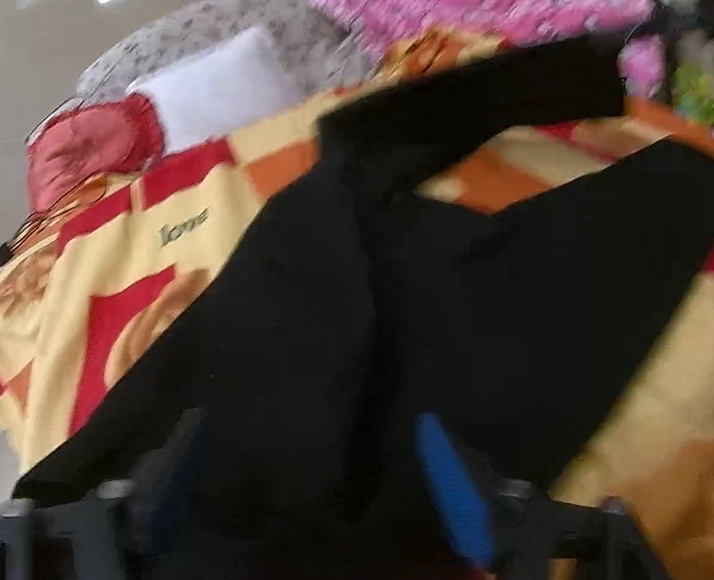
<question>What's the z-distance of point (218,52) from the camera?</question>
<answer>I'd say 773 mm.</answer>
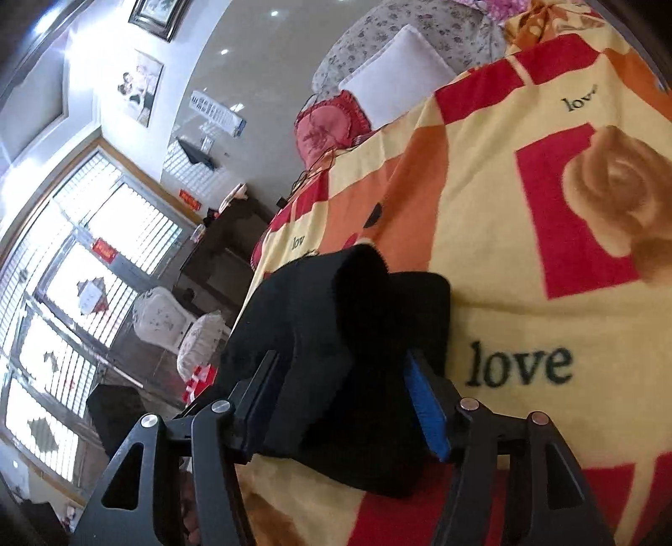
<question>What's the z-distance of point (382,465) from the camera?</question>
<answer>I'd say 98 mm.</answer>
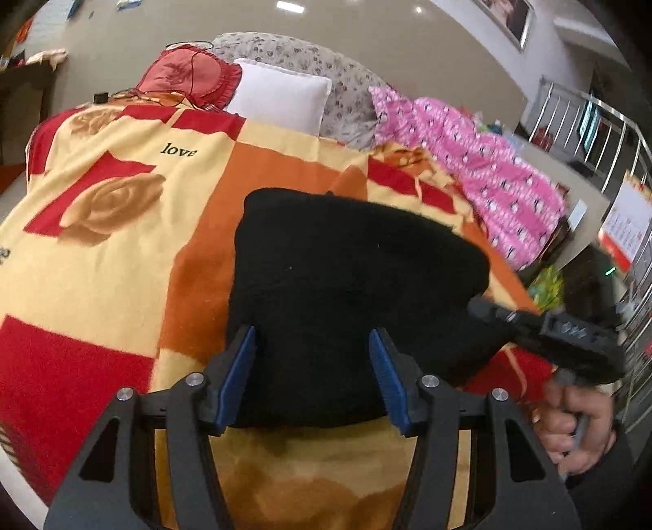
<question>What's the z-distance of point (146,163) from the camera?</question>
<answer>I'd say 240 mm.</answer>
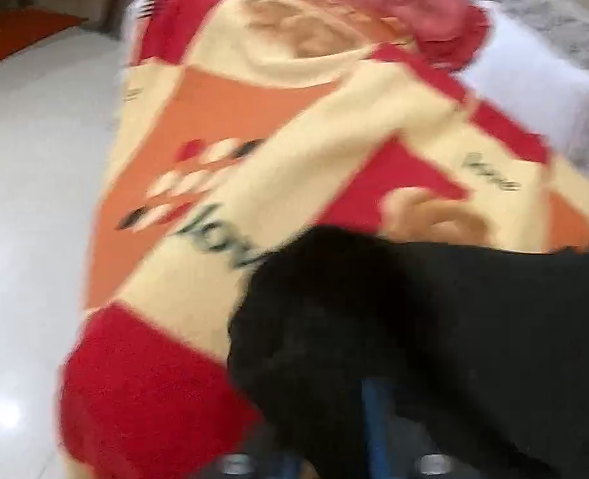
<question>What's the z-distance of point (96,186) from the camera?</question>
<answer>I'd say 899 mm.</answer>
